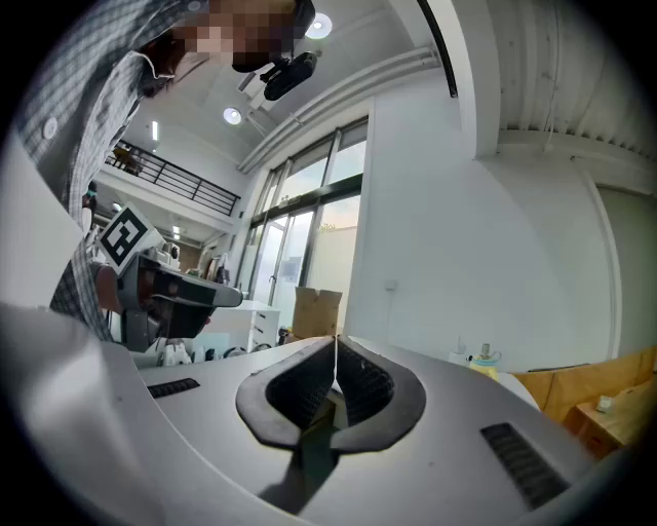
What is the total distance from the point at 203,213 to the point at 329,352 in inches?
216.88

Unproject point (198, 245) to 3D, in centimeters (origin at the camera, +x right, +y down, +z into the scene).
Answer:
(-518.2, -61.3, 484.5)

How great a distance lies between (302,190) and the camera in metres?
3.03

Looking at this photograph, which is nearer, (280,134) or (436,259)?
(436,259)

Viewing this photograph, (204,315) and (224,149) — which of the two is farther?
(224,149)

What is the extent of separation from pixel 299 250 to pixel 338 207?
921 mm

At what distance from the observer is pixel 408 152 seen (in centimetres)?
138.2

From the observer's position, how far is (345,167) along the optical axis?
2451 mm

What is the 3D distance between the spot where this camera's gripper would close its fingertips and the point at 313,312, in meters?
1.13

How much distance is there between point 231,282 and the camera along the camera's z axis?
3.59 metres

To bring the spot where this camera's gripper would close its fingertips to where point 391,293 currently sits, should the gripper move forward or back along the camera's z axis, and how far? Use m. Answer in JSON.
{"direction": "forward", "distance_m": 1.045}

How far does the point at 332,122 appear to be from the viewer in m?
2.94

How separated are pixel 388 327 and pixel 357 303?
12.69 inches

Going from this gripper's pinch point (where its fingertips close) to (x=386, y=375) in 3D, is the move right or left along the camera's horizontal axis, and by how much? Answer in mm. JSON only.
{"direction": "right", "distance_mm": 33}

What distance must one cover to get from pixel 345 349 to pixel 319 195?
258.9cm

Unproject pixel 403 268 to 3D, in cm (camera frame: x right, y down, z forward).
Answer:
(55.1, 6.0, 114.7)

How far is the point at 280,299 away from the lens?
240.5cm

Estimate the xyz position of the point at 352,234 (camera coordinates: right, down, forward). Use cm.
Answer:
(25.0, -33.9, 197.4)

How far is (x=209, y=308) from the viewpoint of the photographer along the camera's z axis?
0.17 meters

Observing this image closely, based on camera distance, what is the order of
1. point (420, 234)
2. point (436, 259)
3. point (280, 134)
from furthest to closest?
point (280, 134) → point (420, 234) → point (436, 259)

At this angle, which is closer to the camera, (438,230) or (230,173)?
(438,230)

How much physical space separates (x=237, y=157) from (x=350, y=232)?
517.0 centimetres

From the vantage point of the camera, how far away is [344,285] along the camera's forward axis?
1.83 m

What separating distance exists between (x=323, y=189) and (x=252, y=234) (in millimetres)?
2654

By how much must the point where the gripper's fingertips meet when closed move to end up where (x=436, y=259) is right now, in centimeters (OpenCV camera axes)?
(76.4, -6.4, 90.5)

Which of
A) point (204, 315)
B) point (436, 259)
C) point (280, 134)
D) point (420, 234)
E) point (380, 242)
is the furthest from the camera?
point (280, 134)

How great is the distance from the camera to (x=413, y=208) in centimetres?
121.6
